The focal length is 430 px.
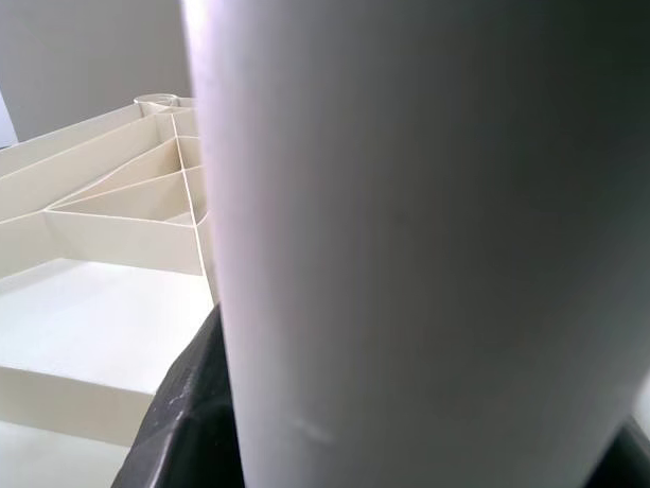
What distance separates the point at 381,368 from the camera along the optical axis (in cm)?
5.3

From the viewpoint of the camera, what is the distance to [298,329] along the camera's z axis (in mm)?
55

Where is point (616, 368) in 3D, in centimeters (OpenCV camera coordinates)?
(3.8, 1.6, 5.5)

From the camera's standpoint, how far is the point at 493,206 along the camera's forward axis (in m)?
0.04

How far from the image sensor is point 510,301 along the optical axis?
0.05 metres

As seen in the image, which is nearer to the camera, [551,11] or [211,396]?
[551,11]

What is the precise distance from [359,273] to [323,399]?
1.9cm

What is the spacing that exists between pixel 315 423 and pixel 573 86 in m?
0.05

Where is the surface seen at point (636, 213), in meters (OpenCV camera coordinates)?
(0.033, -0.003, 0.045)

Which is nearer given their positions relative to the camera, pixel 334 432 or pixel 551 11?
pixel 551 11

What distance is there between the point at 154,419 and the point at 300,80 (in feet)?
0.17

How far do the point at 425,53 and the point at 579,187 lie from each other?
0.068 ft

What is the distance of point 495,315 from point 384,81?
1.13 inches

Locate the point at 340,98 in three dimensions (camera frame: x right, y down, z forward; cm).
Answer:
(0.2, -1.5, 4.4)

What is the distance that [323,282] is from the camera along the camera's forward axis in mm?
51

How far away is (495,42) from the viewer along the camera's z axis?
3.9cm

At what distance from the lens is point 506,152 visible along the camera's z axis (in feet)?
0.14

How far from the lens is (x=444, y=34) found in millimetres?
39

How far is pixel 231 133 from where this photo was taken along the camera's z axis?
0.05 metres

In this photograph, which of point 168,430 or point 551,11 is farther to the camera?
point 168,430

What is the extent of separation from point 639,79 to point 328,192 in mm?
32
